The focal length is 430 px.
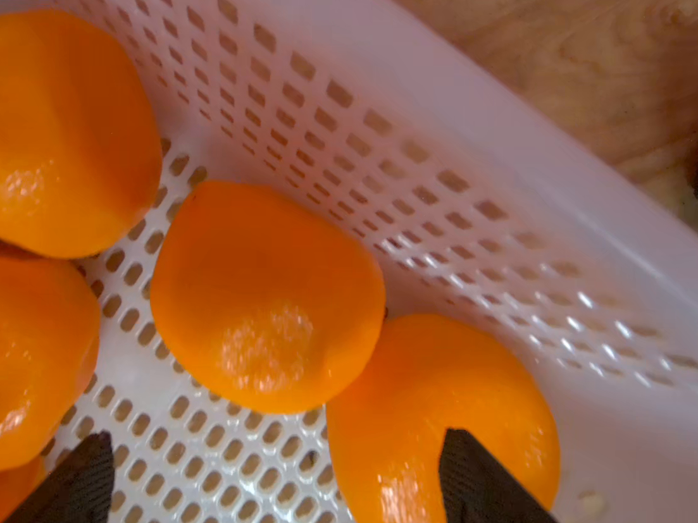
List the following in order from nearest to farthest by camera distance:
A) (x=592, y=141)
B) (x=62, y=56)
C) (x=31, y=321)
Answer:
(x=62, y=56), (x=31, y=321), (x=592, y=141)

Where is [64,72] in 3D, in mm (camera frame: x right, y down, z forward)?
(-81, -50, 105)

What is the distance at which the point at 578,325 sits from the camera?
128mm

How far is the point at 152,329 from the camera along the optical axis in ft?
0.585

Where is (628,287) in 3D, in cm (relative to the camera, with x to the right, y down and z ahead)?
(5.6, 0.4, 10.0)

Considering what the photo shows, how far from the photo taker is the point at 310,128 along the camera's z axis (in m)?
0.115

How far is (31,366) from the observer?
0.126 m

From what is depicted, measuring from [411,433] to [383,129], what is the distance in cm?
8.9

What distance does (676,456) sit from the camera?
136 mm

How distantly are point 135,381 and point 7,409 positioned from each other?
0.194 feet

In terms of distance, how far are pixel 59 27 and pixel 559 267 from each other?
5.74 inches

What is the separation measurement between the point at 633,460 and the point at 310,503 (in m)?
0.121

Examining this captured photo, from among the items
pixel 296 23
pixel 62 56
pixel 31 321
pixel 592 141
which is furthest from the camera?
pixel 592 141

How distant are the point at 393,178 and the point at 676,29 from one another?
165 millimetres

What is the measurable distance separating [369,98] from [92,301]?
12.5 centimetres

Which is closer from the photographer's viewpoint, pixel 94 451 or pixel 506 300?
pixel 94 451

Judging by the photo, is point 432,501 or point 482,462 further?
point 432,501

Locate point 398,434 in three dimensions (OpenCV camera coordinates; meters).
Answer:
(0.014, 0.049, 0.143)

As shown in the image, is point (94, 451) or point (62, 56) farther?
point (62, 56)

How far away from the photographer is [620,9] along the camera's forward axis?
19.2 centimetres

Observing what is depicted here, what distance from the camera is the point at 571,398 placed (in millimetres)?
160

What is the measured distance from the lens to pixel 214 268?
11.7cm

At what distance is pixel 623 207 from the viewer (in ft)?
0.309
